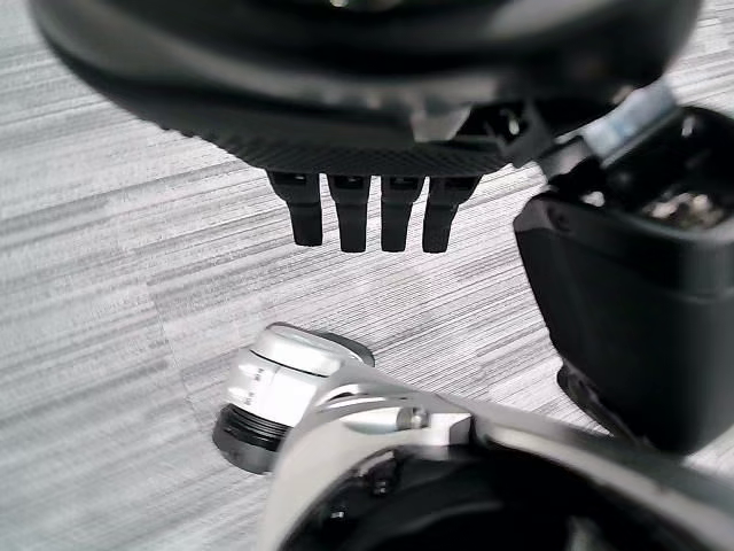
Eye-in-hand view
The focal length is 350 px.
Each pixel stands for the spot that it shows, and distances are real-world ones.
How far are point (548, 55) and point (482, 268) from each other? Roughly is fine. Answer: Roughly 63 centimeters in a straight line.
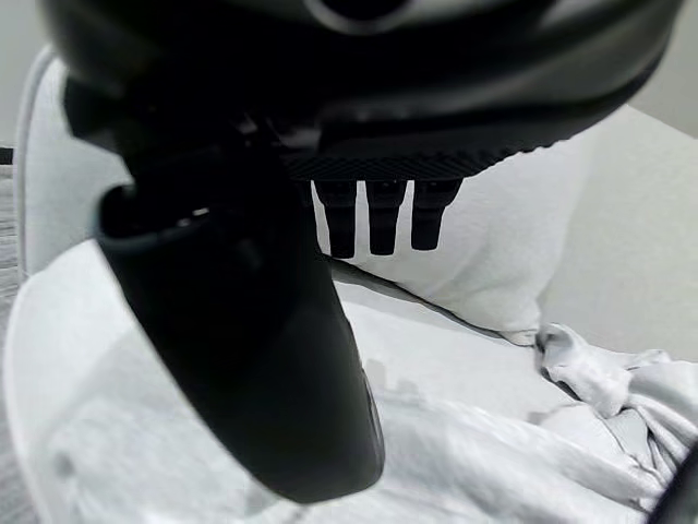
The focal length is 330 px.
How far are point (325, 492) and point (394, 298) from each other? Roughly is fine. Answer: Roughly 25 centimeters in a straight line.
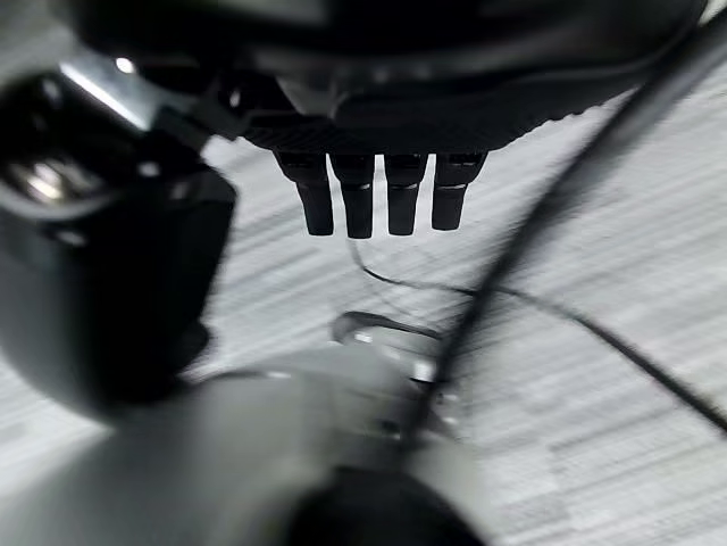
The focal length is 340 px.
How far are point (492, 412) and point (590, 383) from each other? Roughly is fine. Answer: Roughly 17 centimeters in a straight line.
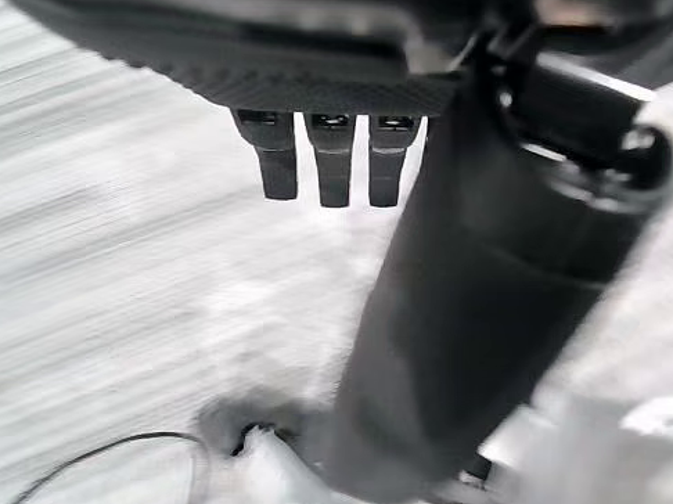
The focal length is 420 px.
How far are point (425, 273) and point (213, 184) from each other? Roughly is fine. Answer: Roughly 59 centimeters in a straight line.
